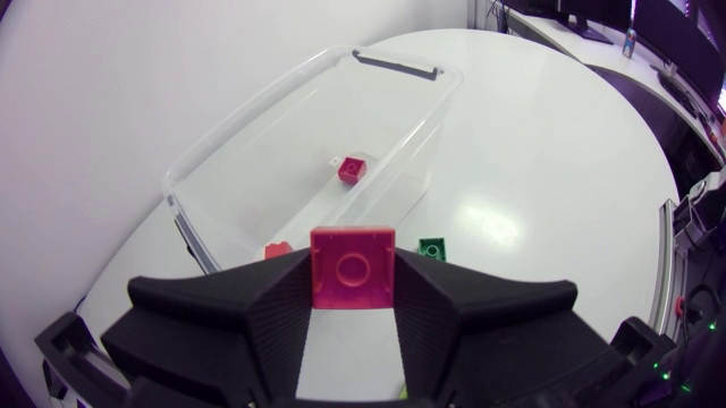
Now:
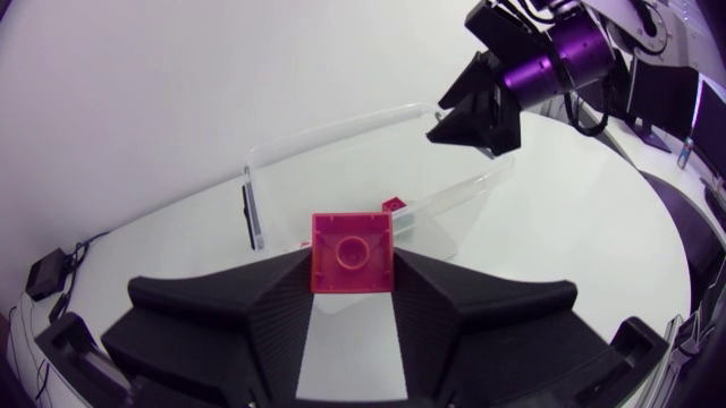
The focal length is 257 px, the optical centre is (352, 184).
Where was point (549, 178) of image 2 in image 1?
[494, 88]
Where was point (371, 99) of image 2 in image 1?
[285, 58]
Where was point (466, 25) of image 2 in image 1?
out of view
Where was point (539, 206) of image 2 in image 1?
[492, 118]
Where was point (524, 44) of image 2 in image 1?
moved
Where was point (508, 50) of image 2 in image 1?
moved
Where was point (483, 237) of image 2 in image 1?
[443, 165]
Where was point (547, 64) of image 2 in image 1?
out of view
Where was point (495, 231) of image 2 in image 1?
[453, 155]
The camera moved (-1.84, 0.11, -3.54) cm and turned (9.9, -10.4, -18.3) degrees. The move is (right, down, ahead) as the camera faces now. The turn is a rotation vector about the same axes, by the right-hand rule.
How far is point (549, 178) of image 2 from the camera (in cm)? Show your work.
Same point in image 1: (494, 88)
Lens distortion: too large to triangulate
Estimated depth ≈ 47.0 cm
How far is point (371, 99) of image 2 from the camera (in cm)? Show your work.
Same point in image 1: (285, 58)
Lens distortion: too large to triangulate
Estimated depth ≈ 64.5 cm
